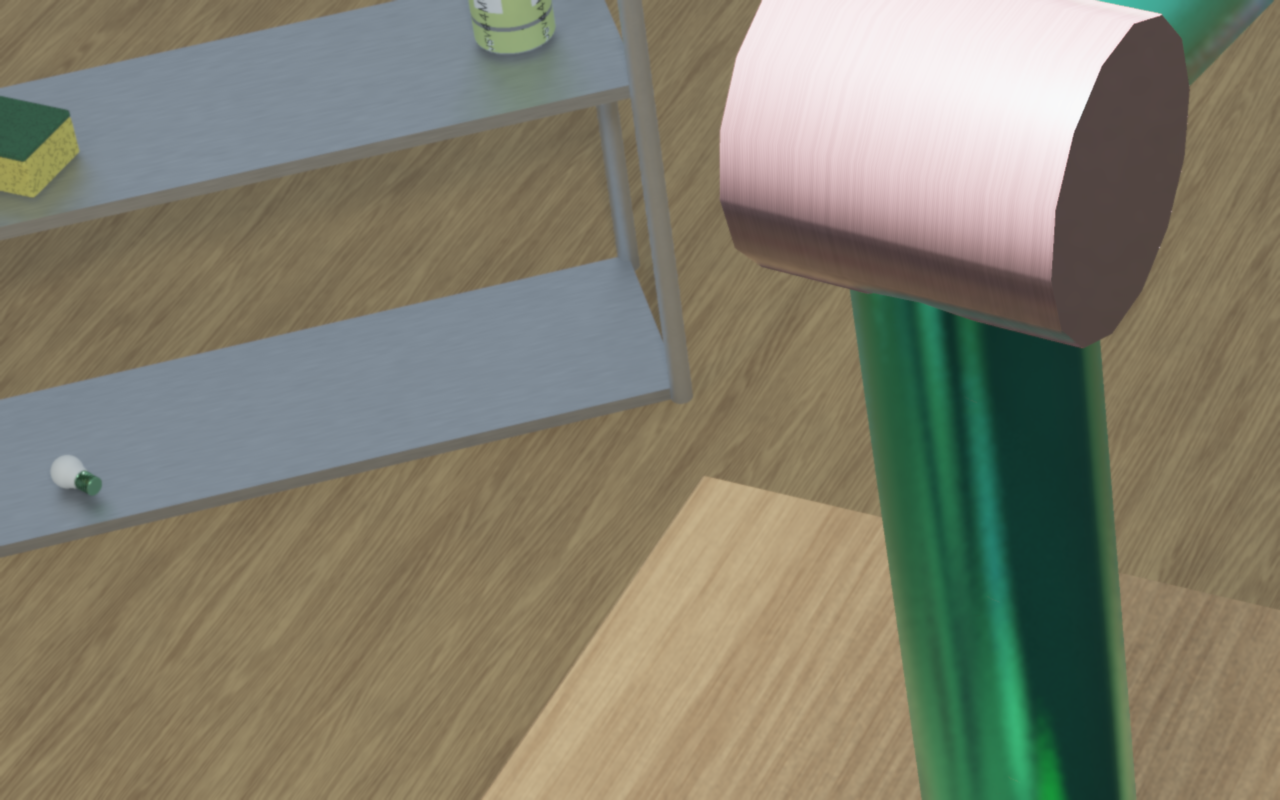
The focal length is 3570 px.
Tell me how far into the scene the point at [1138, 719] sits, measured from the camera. 5.4 feet
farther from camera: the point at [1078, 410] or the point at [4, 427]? The point at [4, 427]
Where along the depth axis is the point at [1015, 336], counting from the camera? 3.4 feet
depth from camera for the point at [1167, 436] 9.5 feet
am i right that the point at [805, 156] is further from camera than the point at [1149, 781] No
